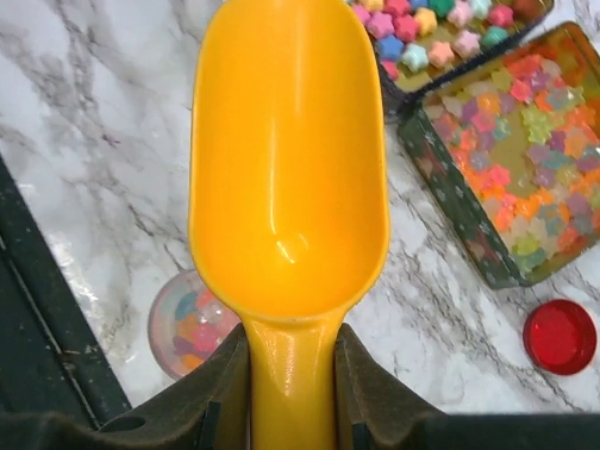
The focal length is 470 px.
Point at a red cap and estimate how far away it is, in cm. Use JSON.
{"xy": [560, 331], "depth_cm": 40.7}
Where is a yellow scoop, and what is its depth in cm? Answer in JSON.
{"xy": [291, 224], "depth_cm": 14.6}
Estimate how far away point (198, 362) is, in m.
0.352
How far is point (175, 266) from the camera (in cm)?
36.2
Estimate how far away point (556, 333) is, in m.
0.406
